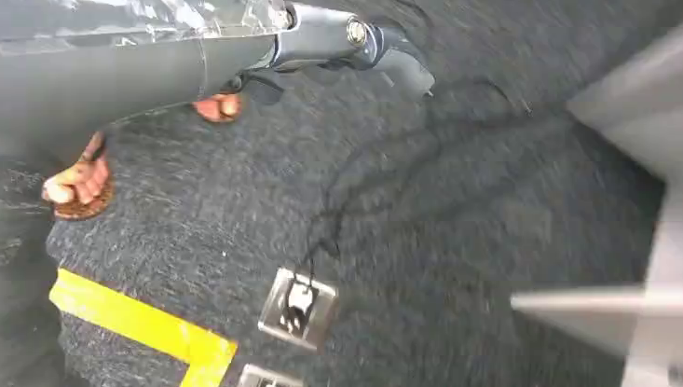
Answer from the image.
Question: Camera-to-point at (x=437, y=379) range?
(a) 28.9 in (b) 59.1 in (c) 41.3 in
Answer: (a) 28.9 in

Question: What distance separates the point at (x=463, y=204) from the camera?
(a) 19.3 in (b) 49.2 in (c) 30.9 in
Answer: (c) 30.9 in

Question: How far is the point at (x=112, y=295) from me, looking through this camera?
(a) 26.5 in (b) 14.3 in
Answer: (a) 26.5 in

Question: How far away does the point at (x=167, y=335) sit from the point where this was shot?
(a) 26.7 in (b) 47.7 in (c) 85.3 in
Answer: (a) 26.7 in

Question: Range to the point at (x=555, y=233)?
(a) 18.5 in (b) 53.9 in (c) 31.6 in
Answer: (c) 31.6 in

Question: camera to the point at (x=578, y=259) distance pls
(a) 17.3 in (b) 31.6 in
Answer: (b) 31.6 in

